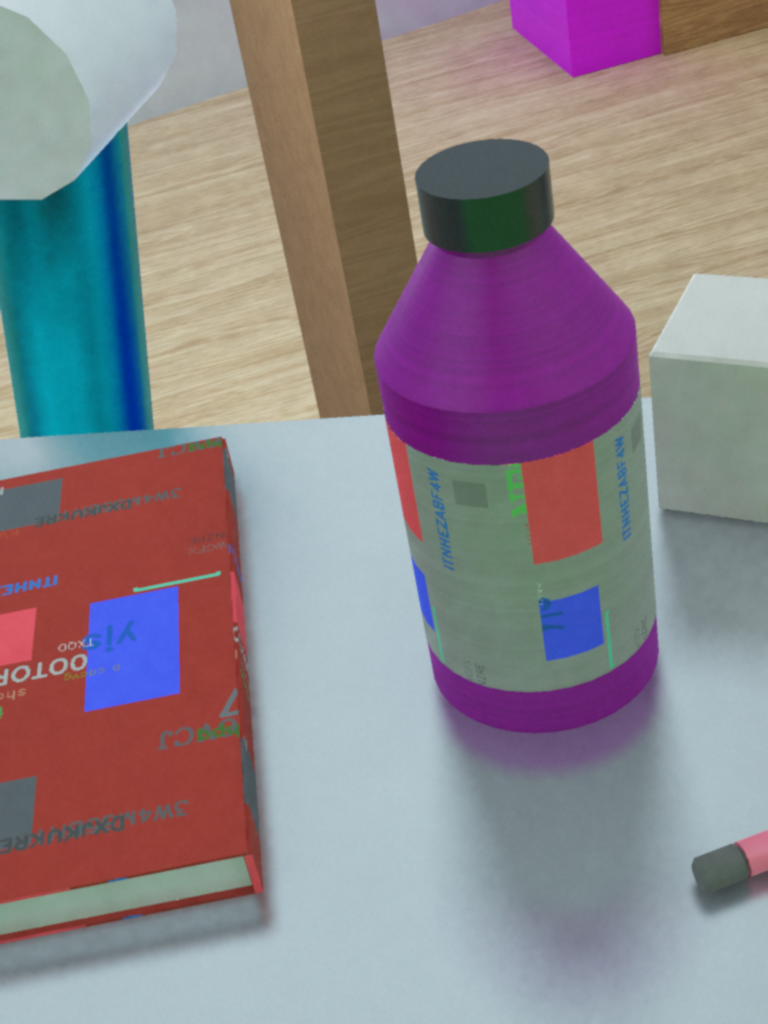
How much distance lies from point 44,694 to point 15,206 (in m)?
0.203

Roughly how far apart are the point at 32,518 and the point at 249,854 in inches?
6.62

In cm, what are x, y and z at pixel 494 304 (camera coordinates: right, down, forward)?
(2.4, -4.6, 34.9)

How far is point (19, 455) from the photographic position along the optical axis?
56.0cm

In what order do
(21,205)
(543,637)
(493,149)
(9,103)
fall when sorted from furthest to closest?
(21,205), (9,103), (543,637), (493,149)

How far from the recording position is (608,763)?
399 mm

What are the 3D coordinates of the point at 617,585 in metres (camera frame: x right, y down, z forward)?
(0.058, 0.018, 0.390)

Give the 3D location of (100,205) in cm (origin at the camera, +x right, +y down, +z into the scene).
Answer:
(-10.1, -10.9, 56.0)

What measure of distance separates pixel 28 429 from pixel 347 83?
3.378ft

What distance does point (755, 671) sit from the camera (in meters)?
0.417

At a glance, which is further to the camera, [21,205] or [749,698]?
[21,205]

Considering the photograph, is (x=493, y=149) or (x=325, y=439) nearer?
(x=493, y=149)

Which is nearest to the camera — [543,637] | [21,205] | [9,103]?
[543,637]

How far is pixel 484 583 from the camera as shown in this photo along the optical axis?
38.4 cm

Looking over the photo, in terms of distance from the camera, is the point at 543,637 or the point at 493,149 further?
the point at 543,637

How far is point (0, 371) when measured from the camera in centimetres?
278.4

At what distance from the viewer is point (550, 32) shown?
346.8 cm

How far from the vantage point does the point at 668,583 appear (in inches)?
17.73

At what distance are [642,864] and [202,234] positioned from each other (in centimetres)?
282.6

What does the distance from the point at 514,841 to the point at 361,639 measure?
90 mm

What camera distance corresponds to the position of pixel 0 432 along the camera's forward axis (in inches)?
103.10

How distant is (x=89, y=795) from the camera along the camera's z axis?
1.306 feet

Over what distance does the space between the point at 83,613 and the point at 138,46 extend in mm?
204
